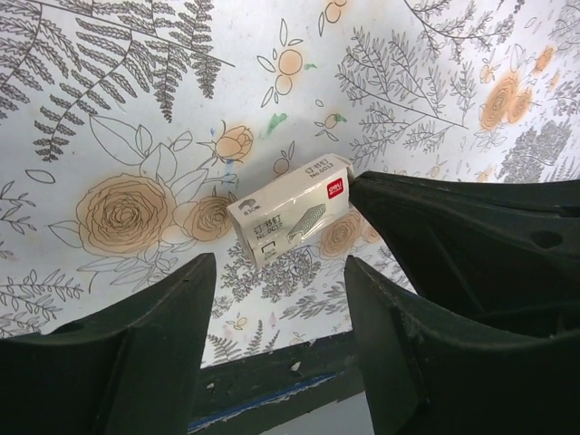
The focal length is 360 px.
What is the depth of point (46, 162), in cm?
12.4
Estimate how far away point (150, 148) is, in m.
0.142
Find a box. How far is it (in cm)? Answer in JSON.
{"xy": [303, 201], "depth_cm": 15.5}
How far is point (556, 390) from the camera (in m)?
0.039
